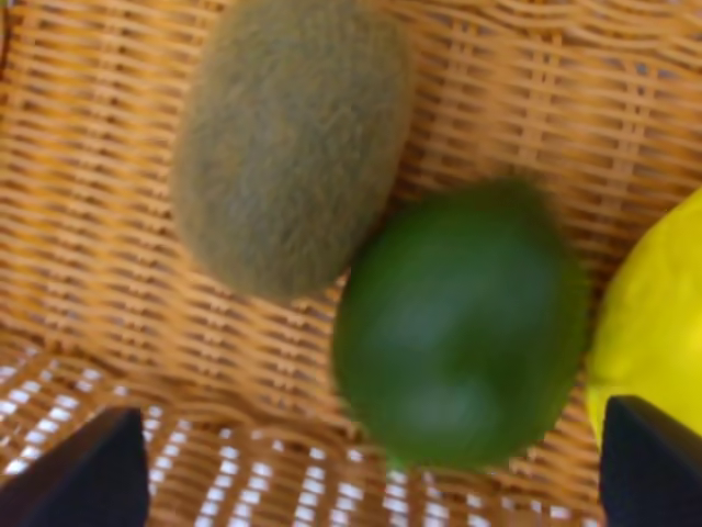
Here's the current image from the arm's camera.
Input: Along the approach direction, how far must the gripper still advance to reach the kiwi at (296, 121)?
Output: approximately 2.0 in
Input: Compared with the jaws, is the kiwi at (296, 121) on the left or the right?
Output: left
